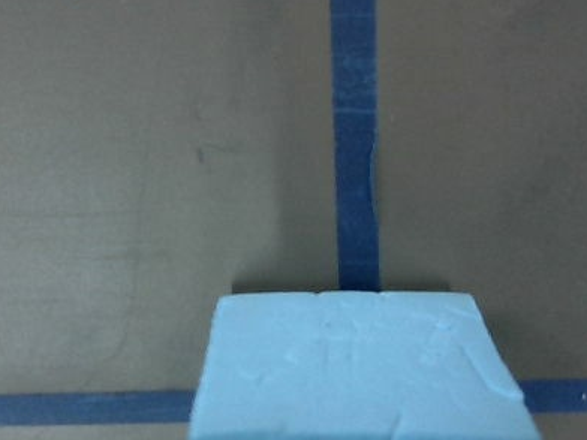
The z-distance from the camera to point (83, 201) is 169 mm.
The camera depth at point (210, 71) is 158 mm.
The distance between the lens and point (473, 92) is 158 mm.
The Euclidean distance from point (235, 30) to point (363, 89) measures 31 mm.
